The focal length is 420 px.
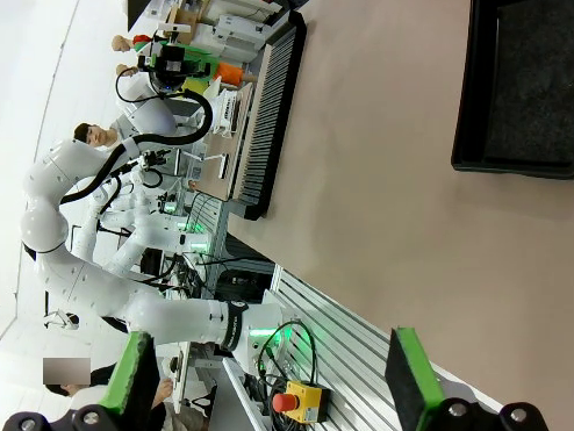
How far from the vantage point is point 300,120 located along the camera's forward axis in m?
0.817

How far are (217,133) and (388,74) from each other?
1.960 metres

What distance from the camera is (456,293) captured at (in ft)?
1.185

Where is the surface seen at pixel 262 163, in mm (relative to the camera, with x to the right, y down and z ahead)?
(-55, -116, 920)

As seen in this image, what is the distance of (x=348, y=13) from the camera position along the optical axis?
693 millimetres

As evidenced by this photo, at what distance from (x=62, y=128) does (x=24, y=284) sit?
2041 millimetres

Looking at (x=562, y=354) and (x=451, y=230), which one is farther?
(x=451, y=230)

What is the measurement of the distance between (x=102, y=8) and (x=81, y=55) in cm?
63.8

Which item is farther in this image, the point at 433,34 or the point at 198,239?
the point at 198,239

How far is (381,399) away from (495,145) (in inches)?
18.66

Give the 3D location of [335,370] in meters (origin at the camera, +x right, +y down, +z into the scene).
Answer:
(0.099, 0.308, 0.794)

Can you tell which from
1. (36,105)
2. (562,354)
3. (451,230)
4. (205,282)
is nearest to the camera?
(562,354)

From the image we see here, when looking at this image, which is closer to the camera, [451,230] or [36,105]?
[451,230]

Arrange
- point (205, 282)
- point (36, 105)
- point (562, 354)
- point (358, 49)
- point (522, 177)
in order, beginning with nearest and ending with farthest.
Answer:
point (562, 354) → point (522, 177) → point (358, 49) → point (205, 282) → point (36, 105)

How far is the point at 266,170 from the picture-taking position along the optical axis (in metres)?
0.892

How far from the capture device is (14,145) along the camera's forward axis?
13.963 ft

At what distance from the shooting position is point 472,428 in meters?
0.086

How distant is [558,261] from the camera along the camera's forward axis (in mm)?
264

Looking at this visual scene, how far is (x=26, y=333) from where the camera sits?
4.322m

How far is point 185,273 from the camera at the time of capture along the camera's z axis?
2.334 meters

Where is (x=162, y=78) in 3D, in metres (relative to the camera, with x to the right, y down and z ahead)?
(-0.264, -0.295, 0.835)

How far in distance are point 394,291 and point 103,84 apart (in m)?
4.969

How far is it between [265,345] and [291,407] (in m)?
0.251
